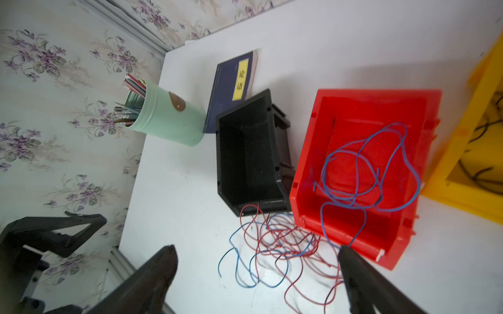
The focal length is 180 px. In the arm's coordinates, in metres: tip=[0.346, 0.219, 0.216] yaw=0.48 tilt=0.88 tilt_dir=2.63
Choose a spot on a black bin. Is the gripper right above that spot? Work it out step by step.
Black bin: pixel (255, 174)
Where the gripper would land: (324, 224)
Gap right in the picture: about -0.134 m
Gap up in the picture: about 0.076 m
Picture right, in the arm's axes = (cos(yaw), sin(yaw)) = (cos(0.48), sin(0.48)) = (0.887, 0.462)
Picture up, in the arm's axes = (-sin(yaw), cos(yaw)) = (-0.462, 0.887)
Move = gap right * picture right + gap up * picture up = -0.134 * (0.887, 0.462) + 0.076 * (-0.462, 0.887) = (-0.154, 0.006) m
New position = tip + move = (0.346, 0.219) + (-0.154, 0.006) = (0.192, 0.225) m
Distance to move = sqrt((-0.154)^2 + 0.006^2) = 0.154 m
Lined up (within 0.02 m)? 0.154 >= 0.02, so no
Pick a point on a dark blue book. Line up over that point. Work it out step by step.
Dark blue book: pixel (233, 82)
Where the gripper would land: (324, 224)
Gap right in the picture: about -0.195 m
Gap up in the picture: about 0.290 m
Picture right, in the arm's axes = (cos(yaw), sin(yaw)) = (cos(0.48), sin(0.48)) = (0.887, 0.462)
Picture up, in the arm's axes = (-sin(yaw), cos(yaw)) = (-0.462, 0.887)
Move = gap right * picture right + gap up * picture up = -0.195 * (0.887, 0.462) + 0.290 * (-0.462, 0.887) = (-0.307, 0.167) m
New position = tip + move = (0.346, 0.219) + (-0.307, 0.167) = (0.039, 0.386) m
Distance to move = sqrt((-0.307)^2 + 0.167^2) = 0.349 m
Lined up already (within 0.02 m)? 0.349 >= 0.02, so no
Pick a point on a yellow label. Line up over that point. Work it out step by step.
Yellow label: pixel (243, 63)
Where the gripper would land: (324, 224)
Gap right in the picture: about -0.162 m
Gap up in the picture: about 0.322 m
Picture right, in the arm's axes = (cos(yaw), sin(yaw)) = (cos(0.48), sin(0.48)) = (0.887, 0.462)
Picture up, in the arm's axes = (-sin(yaw), cos(yaw)) = (-0.462, 0.887)
Move = gap right * picture right + gap up * picture up = -0.162 * (0.887, 0.462) + 0.322 * (-0.462, 0.887) = (-0.292, 0.211) m
New position = tip + move = (0.346, 0.219) + (-0.292, 0.211) = (0.054, 0.430) m
Distance to move = sqrt((-0.292)^2 + 0.211^2) = 0.360 m
Lined up already (within 0.02 m)? 0.360 >= 0.02, so no
